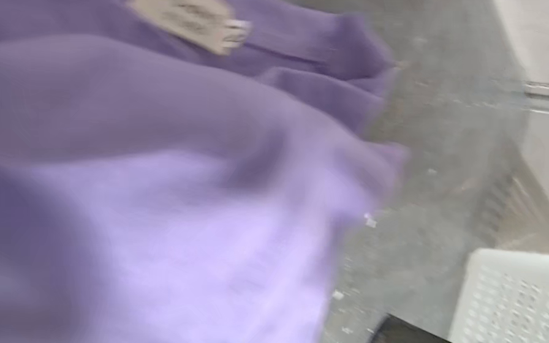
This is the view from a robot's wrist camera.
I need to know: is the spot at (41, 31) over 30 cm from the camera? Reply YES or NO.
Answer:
NO
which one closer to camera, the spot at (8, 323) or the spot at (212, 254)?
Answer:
The spot at (8, 323)
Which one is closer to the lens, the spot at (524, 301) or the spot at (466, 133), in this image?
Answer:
The spot at (466, 133)
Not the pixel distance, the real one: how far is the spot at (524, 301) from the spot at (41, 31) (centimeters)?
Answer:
54.0 cm
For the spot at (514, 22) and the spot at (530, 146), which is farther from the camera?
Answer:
The spot at (530, 146)
